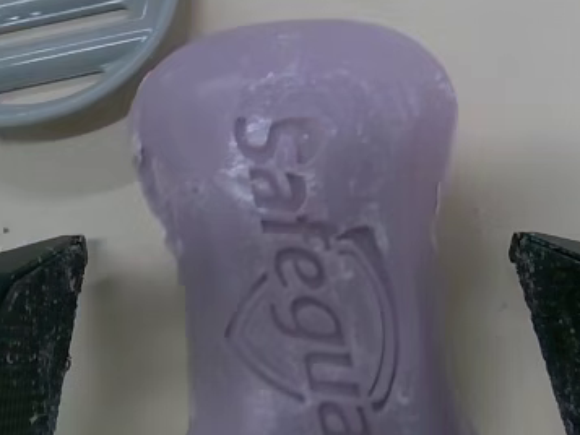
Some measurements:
I want to know how far point (319, 219) is from the camera. [centimetres] Return JSON.
Answer: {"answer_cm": 7.8}
I want to know how far point (244, 223) is from the camera. [centimetres] Return JSON.
Answer: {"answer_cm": 7.9}
I want to know how far point (231, 116) is from the camera. [centimetres] Return JSON.
Answer: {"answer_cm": 8.1}
I want to know how far point (327, 161) is from the camera. [centimetres] Return JSON.
Answer: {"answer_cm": 7.8}
I want to know how far point (530, 323) is from the camera. [centimetres] Return JSON.
Answer: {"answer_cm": 10.2}
I want to know how far point (108, 258) is from the camera. [centimetres] Return JSON.
Answer: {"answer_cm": 10.4}
Checking: how far is point (0, 17) from my camera right now? [centimetres] Return JSON.
Answer: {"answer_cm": 10.9}
